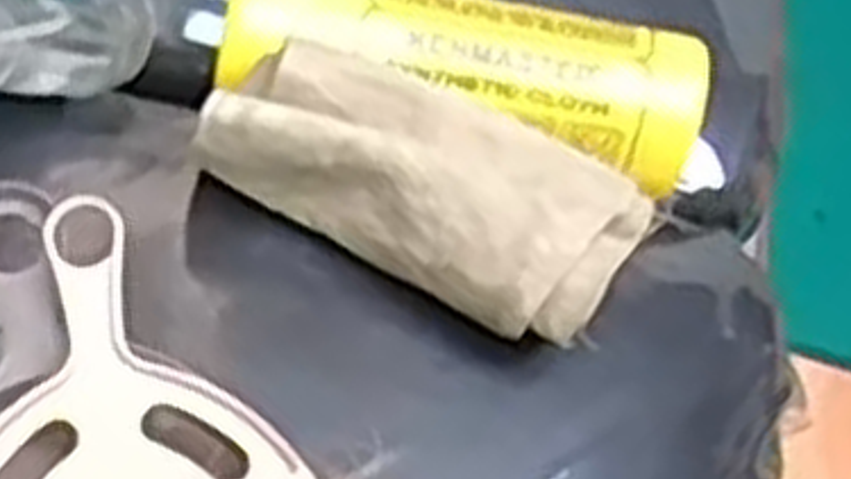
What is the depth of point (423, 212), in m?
0.592
